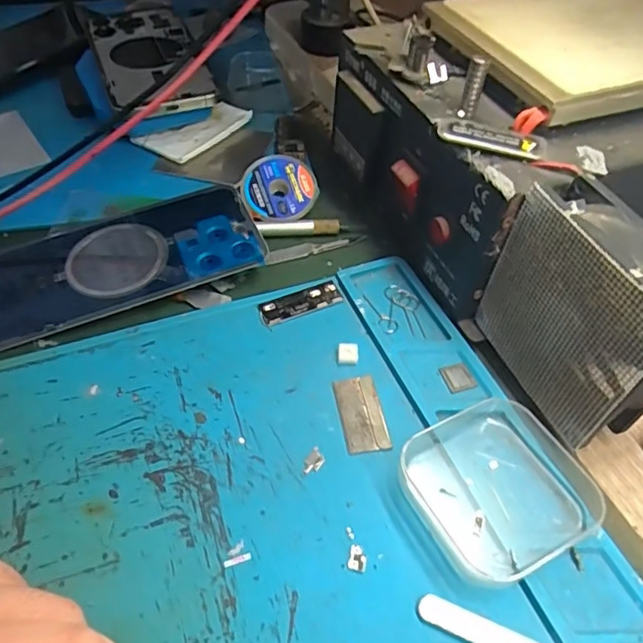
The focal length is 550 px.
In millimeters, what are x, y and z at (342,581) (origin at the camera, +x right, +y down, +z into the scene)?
(8, 97, 200)

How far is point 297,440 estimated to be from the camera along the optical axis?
0.783 feet

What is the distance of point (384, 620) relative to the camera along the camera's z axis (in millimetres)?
193

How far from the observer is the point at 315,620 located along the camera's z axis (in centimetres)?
19.2

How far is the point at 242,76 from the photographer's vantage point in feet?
1.415

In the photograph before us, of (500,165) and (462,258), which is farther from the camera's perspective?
(462,258)

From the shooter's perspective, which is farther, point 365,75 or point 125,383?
point 365,75

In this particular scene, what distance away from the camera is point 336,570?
7.98 inches

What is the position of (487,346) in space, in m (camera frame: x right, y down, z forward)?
(0.081, 0.013, 0.273)

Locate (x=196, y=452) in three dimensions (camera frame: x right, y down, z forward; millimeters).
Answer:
(-54, 57, 234)

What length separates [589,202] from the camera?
0.224m

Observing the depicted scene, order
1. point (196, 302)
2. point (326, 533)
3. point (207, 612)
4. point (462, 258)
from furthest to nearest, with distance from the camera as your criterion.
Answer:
point (196, 302) → point (462, 258) → point (326, 533) → point (207, 612)

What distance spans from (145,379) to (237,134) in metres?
0.216

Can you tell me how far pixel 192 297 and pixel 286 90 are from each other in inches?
8.64

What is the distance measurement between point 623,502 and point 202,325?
0.683 ft

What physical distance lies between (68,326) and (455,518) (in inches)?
8.06

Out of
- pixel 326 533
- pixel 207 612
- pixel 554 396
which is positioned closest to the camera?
pixel 207 612

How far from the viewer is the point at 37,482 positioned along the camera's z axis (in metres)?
0.221

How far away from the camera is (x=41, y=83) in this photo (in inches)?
16.76

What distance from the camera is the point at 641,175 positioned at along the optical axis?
0.804 feet

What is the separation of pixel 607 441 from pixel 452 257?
0.109 meters

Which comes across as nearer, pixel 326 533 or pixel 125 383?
pixel 326 533

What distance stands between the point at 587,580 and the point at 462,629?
2.04 inches
